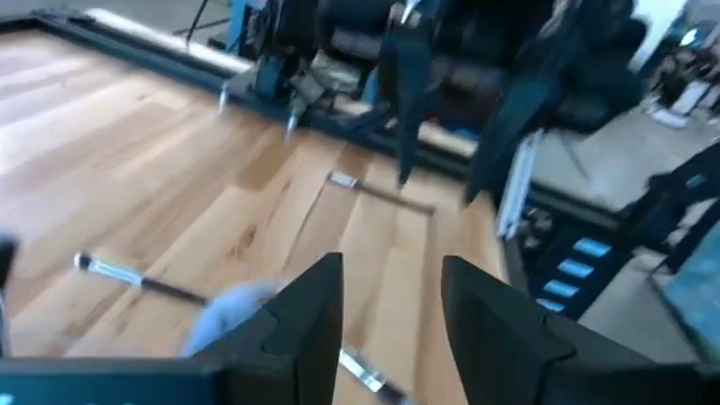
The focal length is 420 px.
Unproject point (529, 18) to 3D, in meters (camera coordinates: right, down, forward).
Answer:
(0.094, -0.101, 0.230)

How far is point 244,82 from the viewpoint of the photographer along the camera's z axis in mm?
631

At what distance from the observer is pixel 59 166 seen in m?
0.394

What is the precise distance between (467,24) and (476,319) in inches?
7.95

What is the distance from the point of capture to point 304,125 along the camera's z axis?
623 mm

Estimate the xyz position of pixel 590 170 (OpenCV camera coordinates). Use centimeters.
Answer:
(173.9, -23.9, 313.8)

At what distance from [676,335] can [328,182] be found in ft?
7.632

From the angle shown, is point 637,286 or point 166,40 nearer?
point 166,40

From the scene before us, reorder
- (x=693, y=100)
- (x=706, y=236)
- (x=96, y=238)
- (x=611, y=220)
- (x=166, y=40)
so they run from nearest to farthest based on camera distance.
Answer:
(x=96, y=238), (x=611, y=220), (x=166, y=40), (x=706, y=236), (x=693, y=100)

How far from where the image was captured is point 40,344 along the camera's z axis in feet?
0.842

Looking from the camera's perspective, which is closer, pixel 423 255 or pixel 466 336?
pixel 466 336

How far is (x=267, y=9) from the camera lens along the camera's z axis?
1.812 feet

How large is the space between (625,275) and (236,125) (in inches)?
100.45

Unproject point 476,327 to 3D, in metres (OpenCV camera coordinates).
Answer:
(0.023, 0.025, 0.083)

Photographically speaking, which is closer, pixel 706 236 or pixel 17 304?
pixel 17 304

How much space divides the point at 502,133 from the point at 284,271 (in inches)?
8.77

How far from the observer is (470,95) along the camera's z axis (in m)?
0.253

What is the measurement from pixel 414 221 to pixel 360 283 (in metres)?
0.142

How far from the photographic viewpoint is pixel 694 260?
7.207 ft

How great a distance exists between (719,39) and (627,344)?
348.8 cm

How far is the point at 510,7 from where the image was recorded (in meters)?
0.231

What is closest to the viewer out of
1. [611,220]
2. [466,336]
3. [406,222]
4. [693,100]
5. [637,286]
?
[466,336]

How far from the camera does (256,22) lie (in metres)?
0.582
